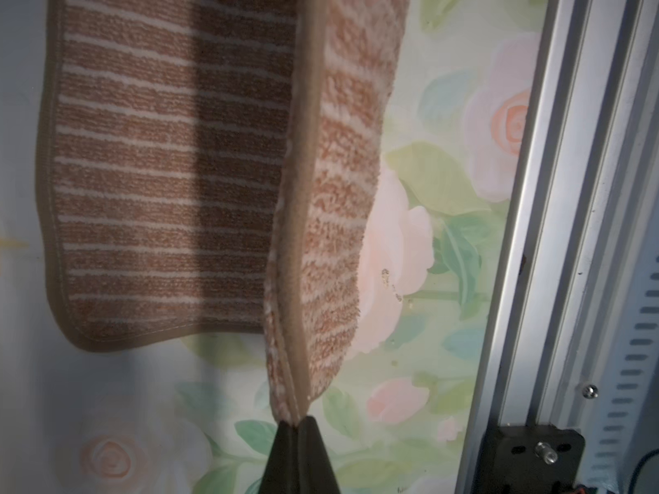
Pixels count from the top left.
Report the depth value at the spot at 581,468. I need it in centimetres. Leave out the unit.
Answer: 20.4
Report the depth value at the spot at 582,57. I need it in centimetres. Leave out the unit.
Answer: 17.0
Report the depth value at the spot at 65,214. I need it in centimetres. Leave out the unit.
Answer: 12.7
